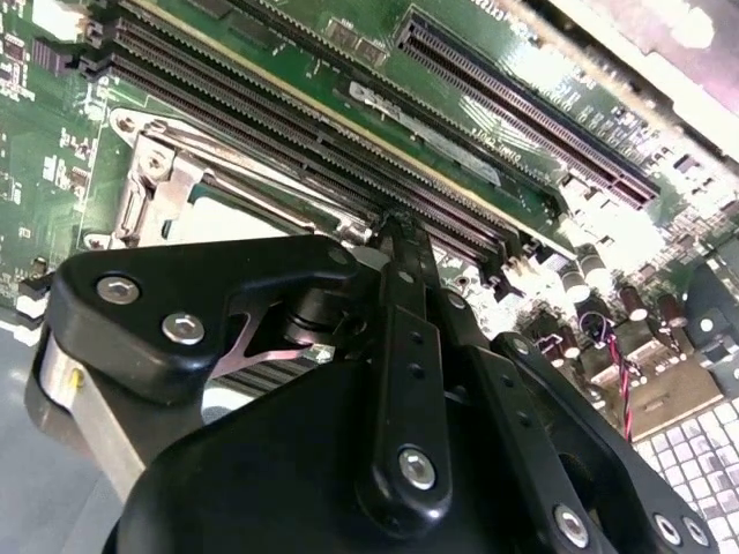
Q1. What distance is pixel (592, 126) from the camera at (inches)? Just the number.
A1. 5.2

Q2. How far is it from pixel (192, 386) over to pixel (358, 537) (inches)? Just the number.
A2. 1.4

Q3. Find the real distance, not the image one, between pixel (681, 423) and pixel (592, 126). (Unit: inches) Just the number.
A3. 4.5

Q4. Is pixel (452, 50) or is pixel (192, 386) the farther one from the camera?
A4. pixel (452, 50)

Q5. Say which is nearer to the lens: pixel (387, 447) or pixel (569, 405).
A5. pixel (387, 447)

Q6. Distance from camera: which is greater, pixel (681, 423) or pixel (358, 537)?
A6. pixel (681, 423)

Q7. How much is the distance from pixel (452, 50) to pixel (569, 405) (inches)? Just the number.
A7. 3.5

